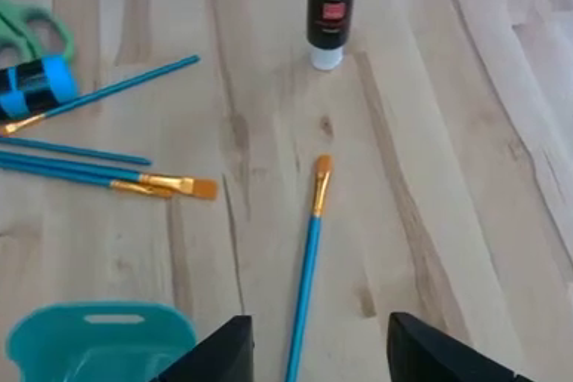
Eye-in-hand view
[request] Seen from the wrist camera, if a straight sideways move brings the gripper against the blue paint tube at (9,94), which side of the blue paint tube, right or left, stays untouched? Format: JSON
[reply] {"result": "left"}
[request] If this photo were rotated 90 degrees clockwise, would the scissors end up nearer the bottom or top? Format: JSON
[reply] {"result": "top"}
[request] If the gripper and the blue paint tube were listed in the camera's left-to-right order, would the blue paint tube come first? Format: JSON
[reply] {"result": "yes"}
